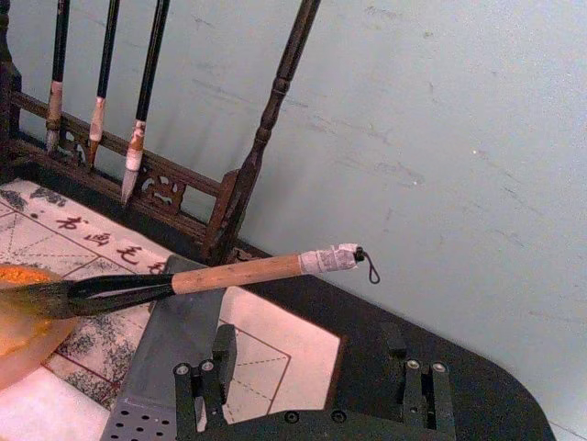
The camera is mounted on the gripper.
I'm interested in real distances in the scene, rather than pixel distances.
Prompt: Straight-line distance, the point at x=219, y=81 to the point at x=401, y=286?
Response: About 12 inches.

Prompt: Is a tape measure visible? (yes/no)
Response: No.

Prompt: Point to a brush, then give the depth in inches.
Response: x=238, y=273, 8 inches

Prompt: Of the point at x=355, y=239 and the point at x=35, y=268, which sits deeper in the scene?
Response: The point at x=355, y=239.

